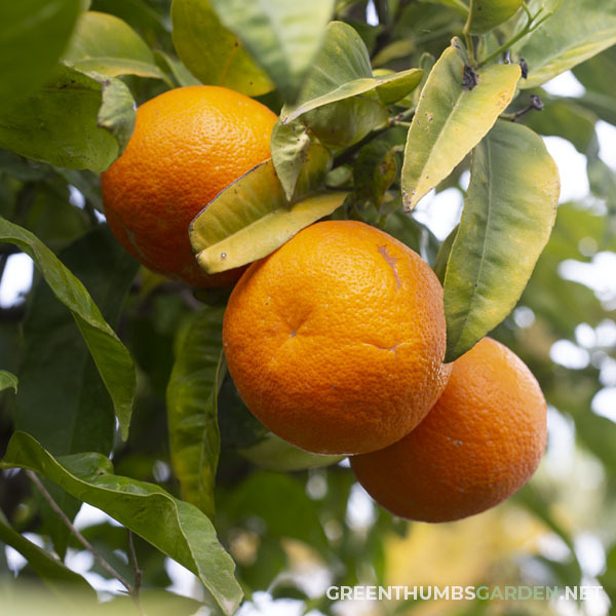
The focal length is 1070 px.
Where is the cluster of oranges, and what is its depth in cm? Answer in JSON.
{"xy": [333, 323], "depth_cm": 34.3}
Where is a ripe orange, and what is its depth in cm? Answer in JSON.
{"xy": [338, 338], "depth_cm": 34.2}
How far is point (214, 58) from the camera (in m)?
0.403
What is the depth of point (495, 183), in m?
0.361
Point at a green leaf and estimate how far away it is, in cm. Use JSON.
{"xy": [499, 232], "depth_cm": 34.9}
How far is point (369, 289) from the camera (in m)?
0.342
